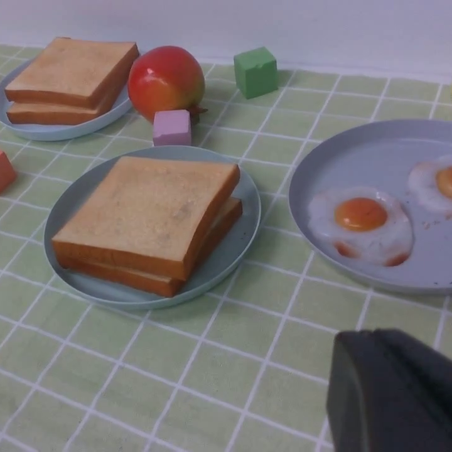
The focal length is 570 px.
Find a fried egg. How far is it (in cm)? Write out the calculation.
Location: (360, 221)
Edge pixels: (308, 208), (413, 236)
Apparent size = √((413 - 308)² + (236 - 208)²) = 109 px
Actual size ≈ 8.1 cm
Distance = focal length · actual size / apparent size = 570 · 8.1 / 109 = 42.4 cm
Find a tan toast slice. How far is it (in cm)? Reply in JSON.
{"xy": [139, 226], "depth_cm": 43.3}
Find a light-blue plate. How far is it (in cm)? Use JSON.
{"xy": [111, 294], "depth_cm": 45.1}
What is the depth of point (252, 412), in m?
0.365
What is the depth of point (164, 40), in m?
0.696
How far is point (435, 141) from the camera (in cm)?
49.2
